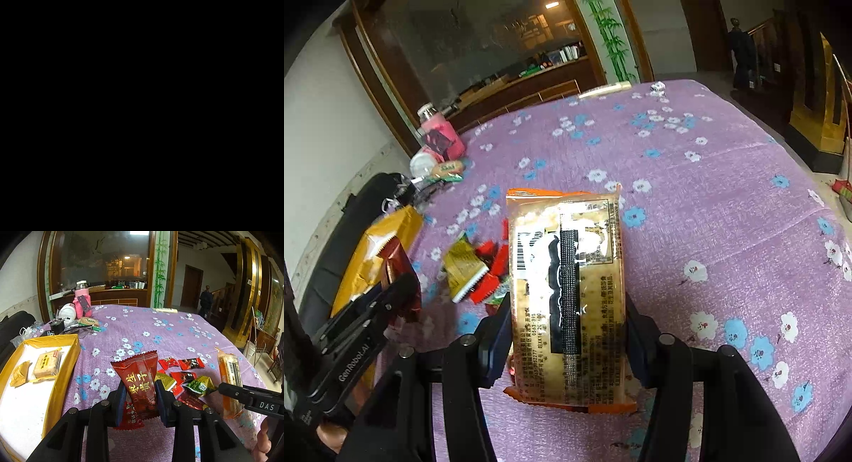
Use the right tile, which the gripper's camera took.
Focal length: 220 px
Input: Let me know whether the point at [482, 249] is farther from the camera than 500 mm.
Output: no
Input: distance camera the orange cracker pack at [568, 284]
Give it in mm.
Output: 97
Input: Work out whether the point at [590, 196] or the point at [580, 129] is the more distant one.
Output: point at [580, 129]
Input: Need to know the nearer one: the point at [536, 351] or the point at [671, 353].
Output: point at [671, 353]
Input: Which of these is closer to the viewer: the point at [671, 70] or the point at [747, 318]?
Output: point at [747, 318]
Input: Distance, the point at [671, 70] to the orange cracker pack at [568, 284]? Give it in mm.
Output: 4464
